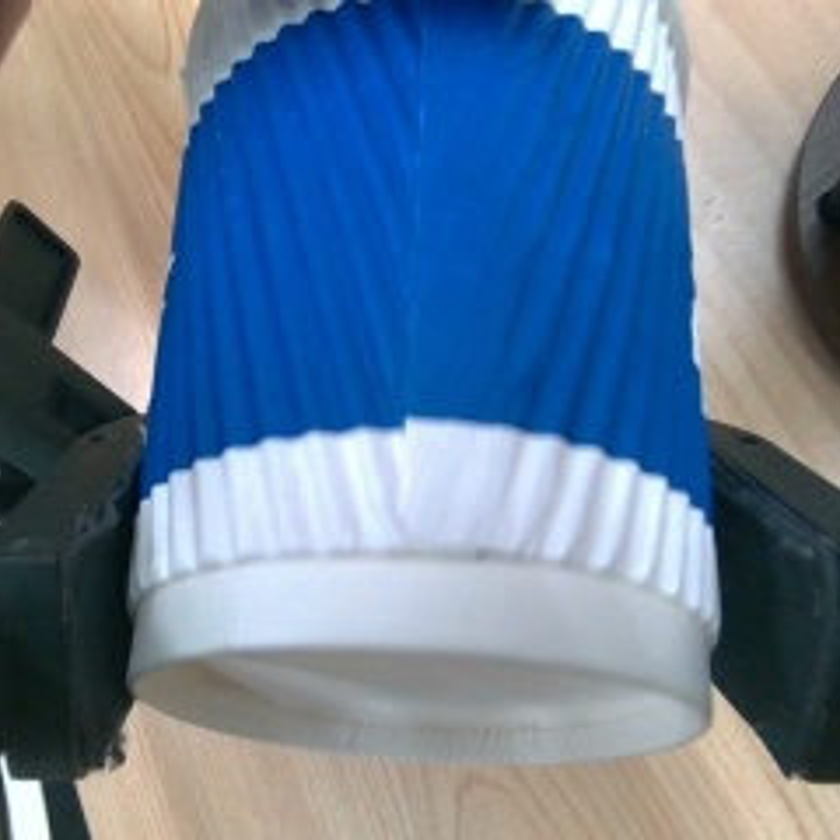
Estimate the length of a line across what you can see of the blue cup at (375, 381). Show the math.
Actual size ≈ 5.2 cm
Edges: (155, 381), (698, 381)
Size in pixels = 698 − 155 = 543 px
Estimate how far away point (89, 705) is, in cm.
7.2
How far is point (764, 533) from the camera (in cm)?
7.8
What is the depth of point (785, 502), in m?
0.08
